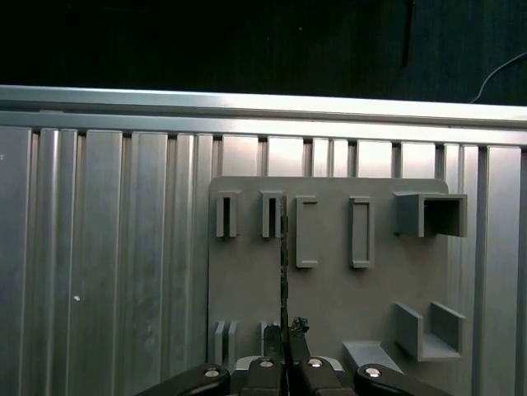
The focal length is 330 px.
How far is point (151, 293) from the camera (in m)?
0.28
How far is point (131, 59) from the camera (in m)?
1.08
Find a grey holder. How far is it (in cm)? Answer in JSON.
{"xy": [441, 344], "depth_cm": 25.7}
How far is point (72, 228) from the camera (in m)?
0.28
